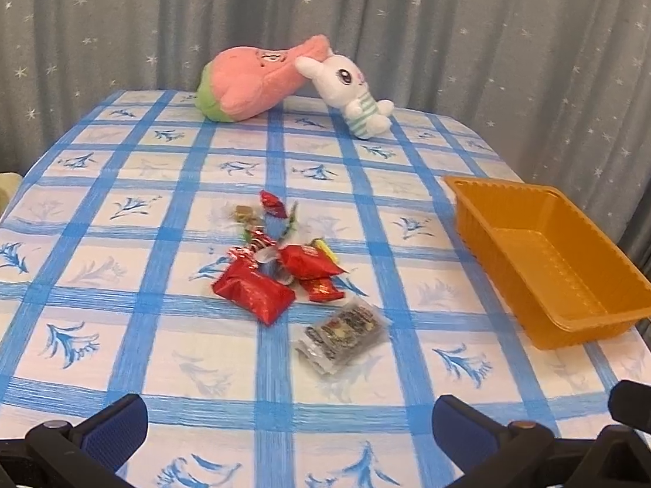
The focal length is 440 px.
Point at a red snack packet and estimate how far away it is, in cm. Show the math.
Pixel: (241, 285)
Opposite edges: (224, 272), (283, 311)
Size in the image = sqrt((283 - 224)^2 + (311 - 272)^2) = 71 px
Physical size: about 6.4 cm
Depth = focal length * physical size / size in the image = 440 * 6.4 / 71 = 39.7 cm
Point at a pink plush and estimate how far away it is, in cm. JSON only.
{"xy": [244, 81], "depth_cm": 64.8}
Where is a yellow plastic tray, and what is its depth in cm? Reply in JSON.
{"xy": [570, 287], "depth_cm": 47.9}
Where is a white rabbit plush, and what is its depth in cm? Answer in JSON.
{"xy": [338, 81], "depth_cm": 64.5}
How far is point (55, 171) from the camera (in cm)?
55.0
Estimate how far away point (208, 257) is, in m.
0.448
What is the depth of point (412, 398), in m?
0.340
